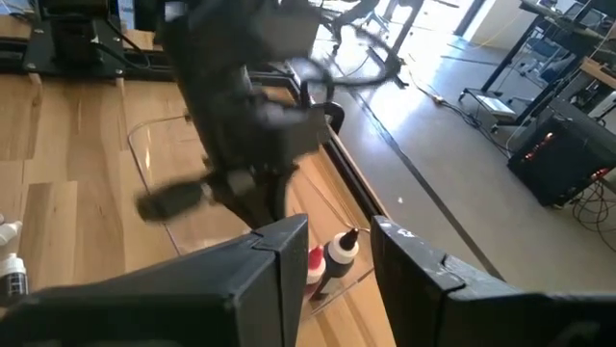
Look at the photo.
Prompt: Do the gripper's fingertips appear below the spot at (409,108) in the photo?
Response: yes

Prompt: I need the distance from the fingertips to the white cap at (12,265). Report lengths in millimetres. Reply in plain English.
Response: roughly 331 millimetres

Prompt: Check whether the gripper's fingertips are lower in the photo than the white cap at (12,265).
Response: no

